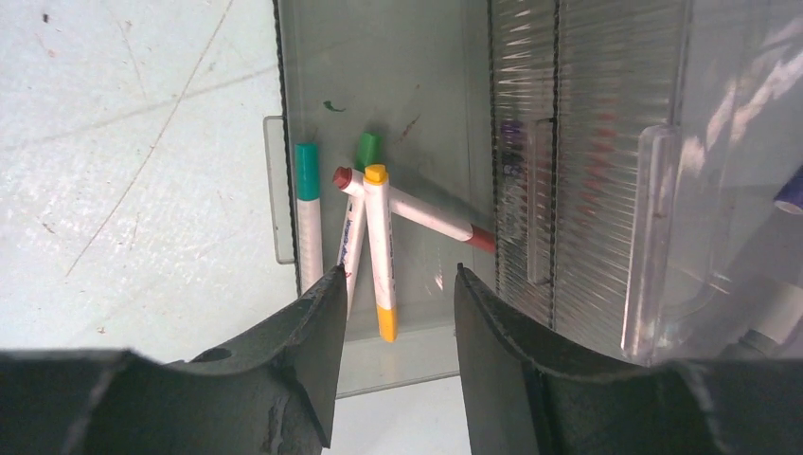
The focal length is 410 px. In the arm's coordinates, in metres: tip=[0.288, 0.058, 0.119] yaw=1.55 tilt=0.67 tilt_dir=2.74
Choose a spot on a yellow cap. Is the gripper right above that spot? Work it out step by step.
Yellow cap: at (385, 315)
Going straight down, the gripper lands at: (357, 214)
Offset right in the picture ≈ 0.016 m
Offset up in the picture ≈ -0.067 m
Picture right, in the arm's axes = (cos(yaw), sin(yaw)) = (cos(1.55), sin(1.55)) = (0.021, 1.000)
Picture up, in the arm's axes = (-sin(yaw), cos(yaw)) = (-1.000, 0.021)
Move = offset right × picture right + offset up × picture up = 0.016 × (0.021, 1.000) + (-0.067) × (-1.000, 0.021) = (0.067, 0.015) m
Target = tip + move = (0.288, 0.058) + (0.067, 0.015) = (0.355, 0.073) m
Length of the move = √(0.067² + 0.015²) = 0.069 m
Lined up (within 0.02 m)? 0.069 ≥ 0.02, so no
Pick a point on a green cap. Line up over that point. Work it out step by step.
Green cap: at (308, 179)
Going straight down, the gripper lands at: (357, 214)
Offset right in the picture ≈ -0.025 m
Offset up in the picture ≈ 0.020 m
Picture right, in the arm's axes = (cos(yaw), sin(yaw)) = (cos(1.55), sin(1.55)) = (0.021, 1.000)
Picture up, in the arm's axes = (-sin(yaw), cos(yaw)) = (-1.000, 0.021)
Move = offset right × picture right + offset up × picture up = -0.025 × (0.021, 1.000) + 0.020 × (-1.000, 0.021) = (-0.021, -0.025) m
Target = tip + move = (0.288, 0.058) + (-0.021, -0.025) = (0.267, 0.033) m
Length of the move = √((-0.021)² + (-0.025)²) = 0.033 m
Lined up already (within 0.02 m)? 0.033 ≥ 0.02, so no
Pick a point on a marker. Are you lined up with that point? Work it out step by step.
Marker: at (375, 179)
Going straight down, the gripper lands at: (357, 214)
Offset right in the picture ≈ 0.006 m
Offset up in the picture ≈ 0.023 m
Picture right, in the arm's axes = (cos(yaw), sin(yaw)) = (cos(1.55), sin(1.55)) = (0.021, 1.000)
Picture up, in the arm's axes = (-sin(yaw), cos(yaw)) = (-1.000, 0.021)
Move = offset right × picture right + offset up × picture up = 0.006 × (0.021, 1.000) + 0.023 × (-1.000, 0.021) = (-0.023, 0.006) m
Target = tip + move = (0.288, 0.058) + (-0.023, 0.006) = (0.265, 0.064) m
Length of the move = √((-0.023)² + 0.006²) = 0.024 m
Lined up (within 0.02 m)? 0.024 ≥ 0.02, so no
